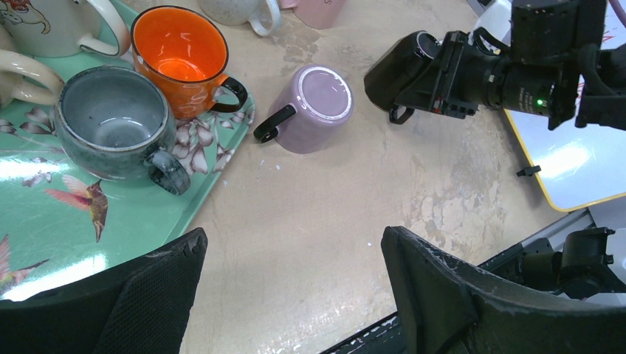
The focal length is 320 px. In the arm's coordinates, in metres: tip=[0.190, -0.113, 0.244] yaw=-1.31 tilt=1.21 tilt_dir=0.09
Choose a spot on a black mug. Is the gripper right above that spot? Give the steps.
Black mug: pixel (407, 70)
Spot straight below the gripper: (220, 268)
Error right in the image ≈ 0.208 m
Error up in the image ≈ 0.266 m
Image right, in the arm's axes = (cos(yaw), sin(yaw)) = (cos(-1.31), sin(-1.31)) = (0.258, -0.966)
Image up, in the arm's axes = (-sin(yaw), cos(yaw)) = (0.966, 0.258)
Move = error right · image right + error up · image up = 0.208 · (0.258, -0.966) + 0.266 · (0.966, 0.258) = (0.311, -0.132) m
Goal = tip + move = (0.190, -0.113) + (0.311, -0.132) = (0.501, -0.245) m
Length of the move = √(0.311² + (-0.132)²) = 0.338 m
Lined up (within 0.02 m)? 0.338 ≥ 0.02, so no
